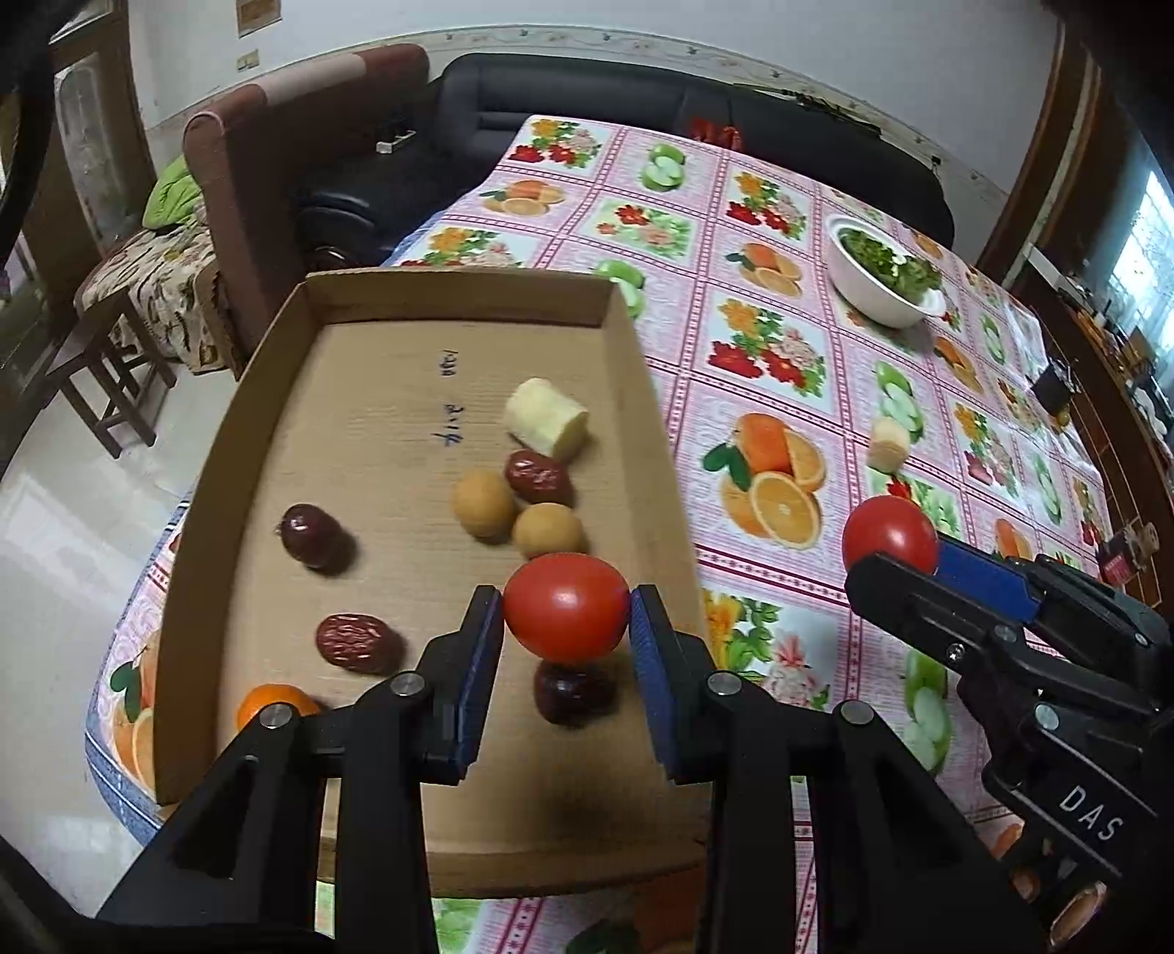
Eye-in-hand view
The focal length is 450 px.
Imagine showing someone this image flipped left-to-right; which object would they see farther left, the small orange seen at (263, 693) or the red tomato seen at (564, 604)?
Answer: the red tomato
If this photo were placed immediately to the left of another photo, would the small orange seen at (263, 693) be closer to the join than to this photo's outer edge?
Answer: no
From the viewpoint of someone looking back toward the camera, is the cardboard tray seen at (344, 419) on their left or right?
Answer: right
Under the rule 'ignore the pale fruit chunk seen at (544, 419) unless it is the farther of it and the small orange seen at (263, 693) from the lens', is the pale fruit chunk ignored?
Answer: no
If this photo were flipped horizontally, which side would the cardboard tray seen at (344, 419) be on, left or right?
Answer: right
